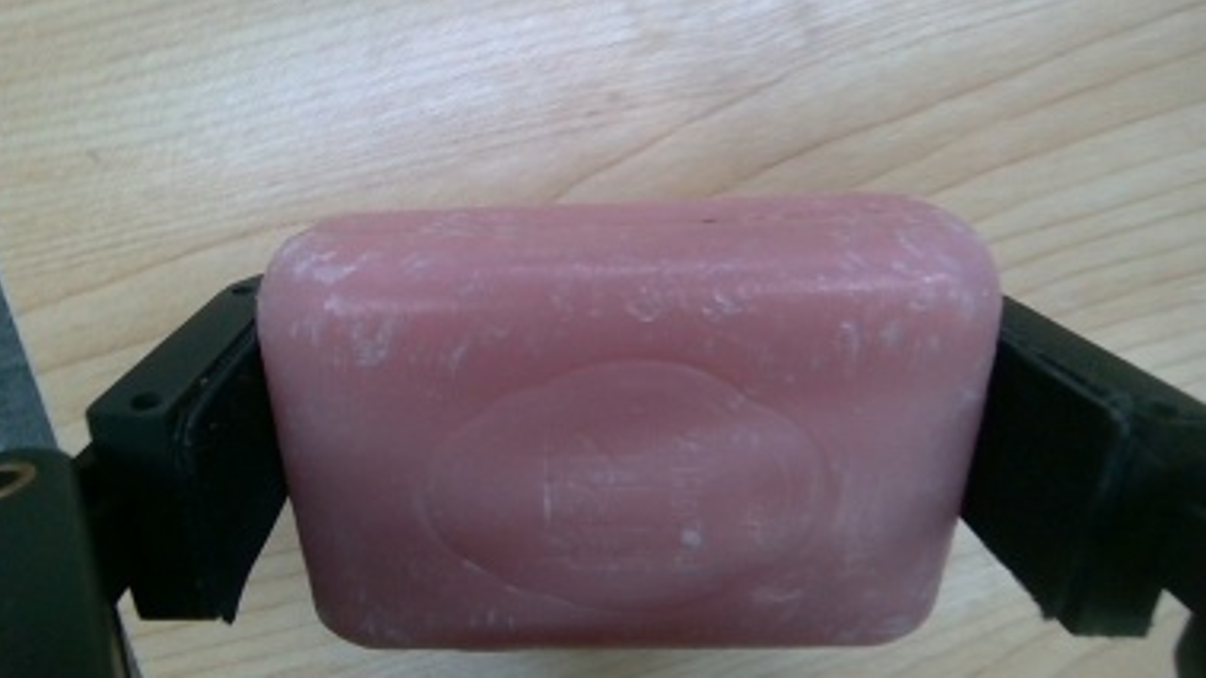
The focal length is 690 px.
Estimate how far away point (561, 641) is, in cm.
8.3
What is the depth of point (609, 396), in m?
0.070
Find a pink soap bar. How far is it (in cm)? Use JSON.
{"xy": [628, 405], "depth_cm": 7.0}
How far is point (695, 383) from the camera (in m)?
0.069
